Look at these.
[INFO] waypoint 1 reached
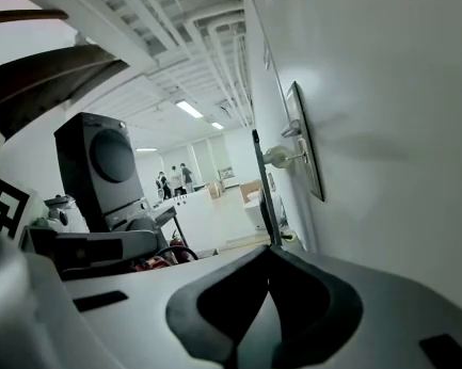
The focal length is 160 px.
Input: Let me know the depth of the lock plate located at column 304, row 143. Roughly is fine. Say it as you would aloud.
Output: three hundred seventy-nine millimetres
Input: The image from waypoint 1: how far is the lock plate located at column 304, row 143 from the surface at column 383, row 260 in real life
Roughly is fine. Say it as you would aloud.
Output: three hundred seventeen millimetres
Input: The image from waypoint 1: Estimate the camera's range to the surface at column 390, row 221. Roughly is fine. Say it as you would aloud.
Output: one hundred forty-eight millimetres
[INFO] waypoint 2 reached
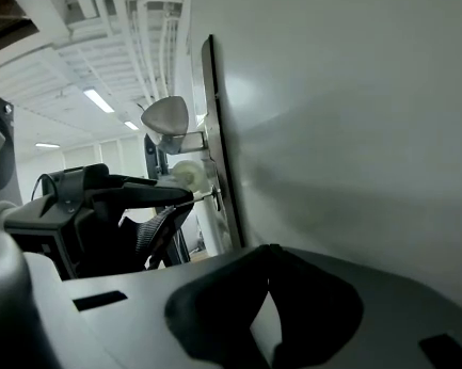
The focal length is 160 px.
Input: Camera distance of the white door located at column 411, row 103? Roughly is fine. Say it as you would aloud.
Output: twenty-five millimetres
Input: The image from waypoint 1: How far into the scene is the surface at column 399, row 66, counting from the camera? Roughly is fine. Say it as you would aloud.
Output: seventy-two millimetres
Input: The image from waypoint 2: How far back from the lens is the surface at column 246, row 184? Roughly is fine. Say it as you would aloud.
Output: one hundred fifty-eight millimetres
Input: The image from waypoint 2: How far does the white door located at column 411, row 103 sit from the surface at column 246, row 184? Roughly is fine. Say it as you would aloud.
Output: one hundred forty millimetres
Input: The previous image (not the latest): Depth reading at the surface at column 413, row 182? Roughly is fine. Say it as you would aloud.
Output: one hundred millimetres
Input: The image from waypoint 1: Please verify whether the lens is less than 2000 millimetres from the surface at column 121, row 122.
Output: yes
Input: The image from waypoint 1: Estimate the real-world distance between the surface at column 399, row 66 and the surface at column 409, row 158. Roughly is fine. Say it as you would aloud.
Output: ninety-four millimetres
